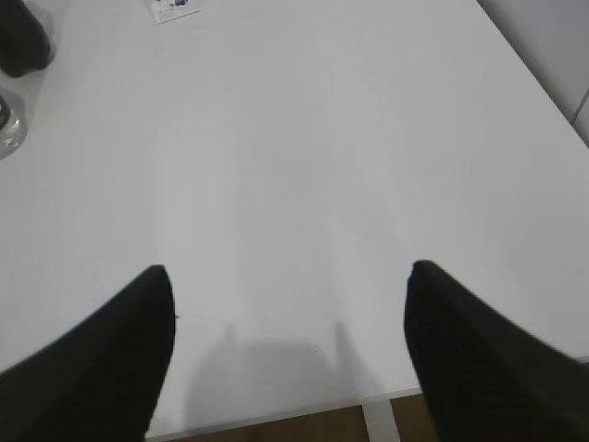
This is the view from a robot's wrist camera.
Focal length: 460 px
<question>If I'm looking through this camera, how far away is the point at (318, 298)?
1: 296 millimeters
2: 74 millimeters
3: 590 millimeters
4: 148 millimeters</question>
<answer>1: 296 millimeters</answer>
<question>Need depth of the point at (554, 112) from the camera.
1: 375 millimeters
2: 578 millimeters</question>
<answer>1: 375 millimeters</answer>
<question>depth of the point at (268, 91)
1: 170 millimeters
2: 267 millimeters
3: 419 millimeters</question>
<answer>3: 419 millimeters</answer>
<question>Calculate the distance from the point at (46, 376) to the point at (554, 112).
1: 410 millimeters
2: 885 millimeters</question>
<answer>1: 410 millimeters</answer>
